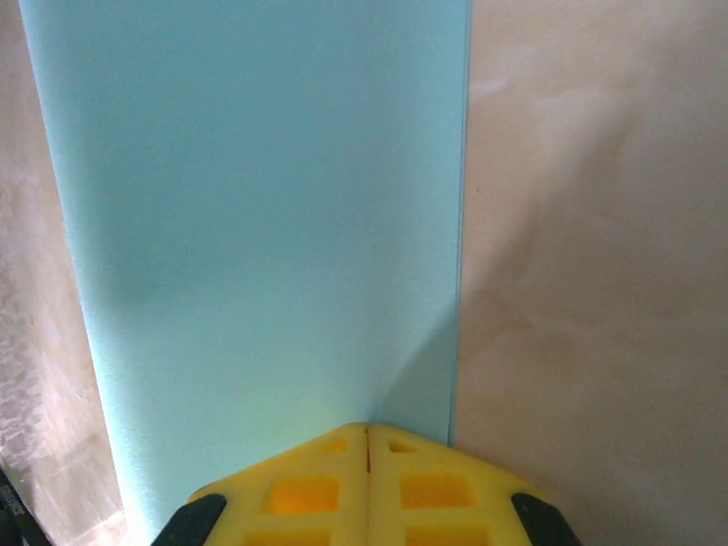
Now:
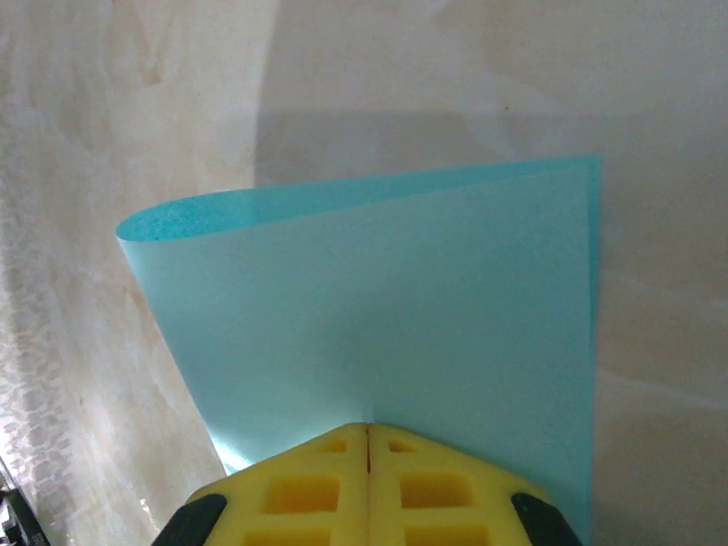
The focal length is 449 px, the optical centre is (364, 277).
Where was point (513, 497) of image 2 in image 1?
on the gripper
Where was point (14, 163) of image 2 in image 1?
out of view
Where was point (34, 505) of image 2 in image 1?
[7, 455]
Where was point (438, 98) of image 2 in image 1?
out of view
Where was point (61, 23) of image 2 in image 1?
out of view
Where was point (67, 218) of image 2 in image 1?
[4, 125]
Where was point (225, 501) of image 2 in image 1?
on the gripper
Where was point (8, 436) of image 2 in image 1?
out of view
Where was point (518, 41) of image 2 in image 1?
out of view
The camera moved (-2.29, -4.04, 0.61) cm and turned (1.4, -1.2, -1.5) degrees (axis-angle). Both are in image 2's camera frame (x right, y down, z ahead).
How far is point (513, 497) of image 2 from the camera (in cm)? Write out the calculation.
Same point in image 1: it moves with the camera, so can't triangulate
Estimated depth ≈ 6.3 cm
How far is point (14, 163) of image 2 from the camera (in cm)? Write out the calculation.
Same point in image 1: out of view, so can't triangulate
Estimated depth ≈ 23.0 cm
